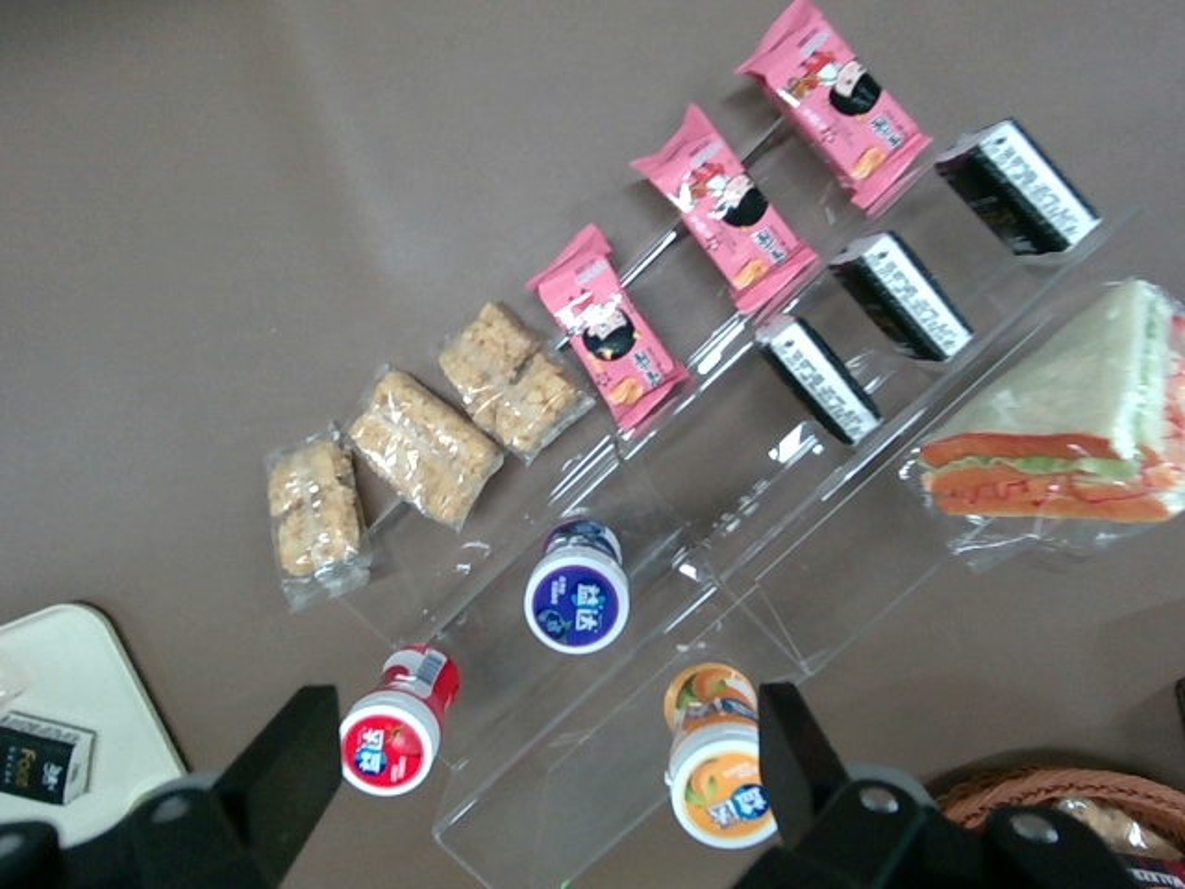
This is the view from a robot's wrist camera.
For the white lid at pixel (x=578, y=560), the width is 5.4 centimeters.
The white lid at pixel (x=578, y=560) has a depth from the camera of 36.9 centimeters.
